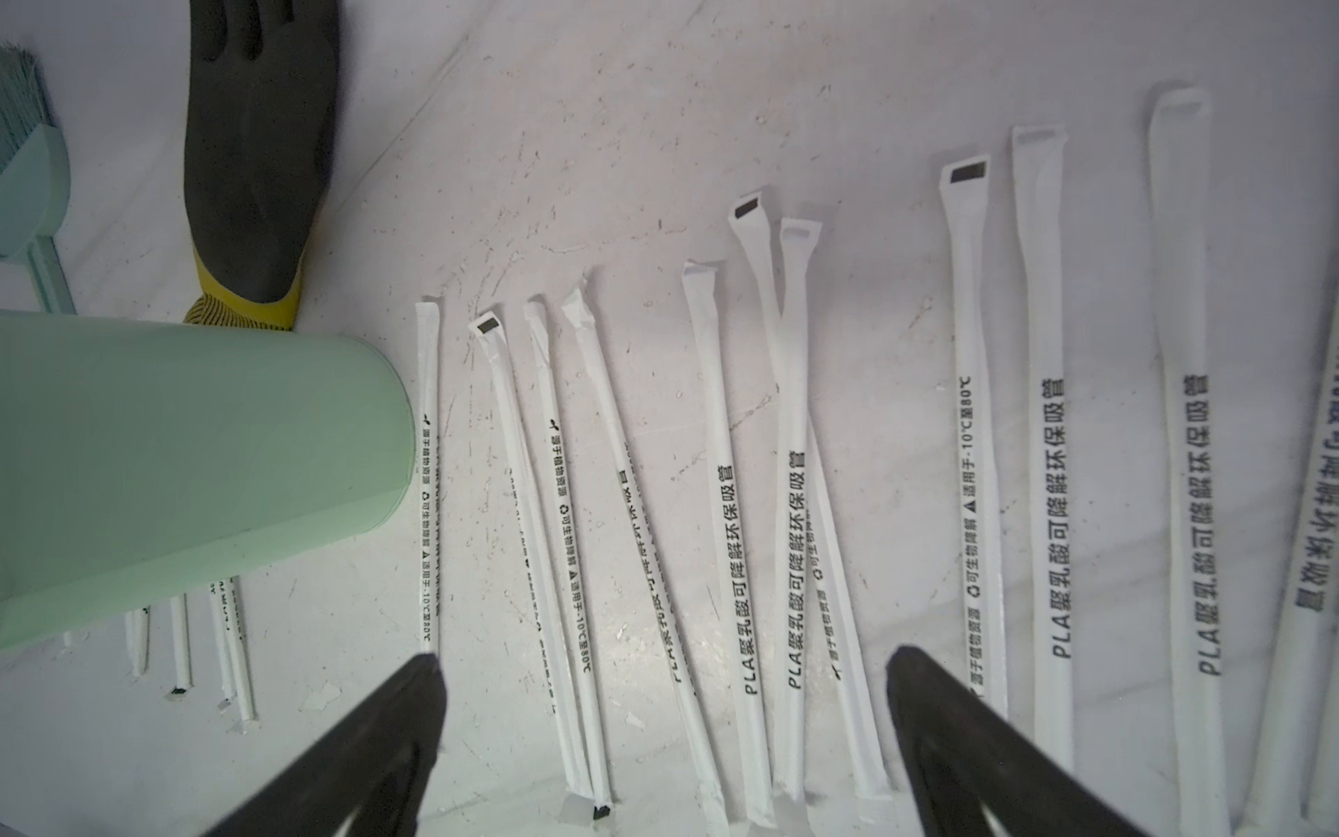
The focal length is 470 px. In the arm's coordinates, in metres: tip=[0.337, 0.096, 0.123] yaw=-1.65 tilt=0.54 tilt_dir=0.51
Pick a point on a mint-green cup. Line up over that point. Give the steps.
Mint-green cup: at (202, 451)
Where the gripper would land: (742, 536)
Error right in the picture ≈ -0.176 m
Error up in the picture ≈ 0.034 m
Picture right, in the arm's axes = (cos(yaw), sin(yaw)) = (cos(-1.65), sin(-1.65)) = (-0.079, -0.997)
Picture up, in the arm's axes = (-sin(yaw), cos(yaw)) = (0.997, -0.079)
Move = error right × picture right + error up × picture up = -0.176 × (-0.079, -0.997) + 0.034 × (0.997, -0.079) = (0.048, 0.173) m
New position = tip + move = (0.337, 0.096) + (0.048, 0.173) = (0.385, 0.269) m
Distance to move = √(0.048² + 0.173²) = 0.180 m
Lined up to begin with (within 0.02 m)? 0.180 ≥ 0.02, so no
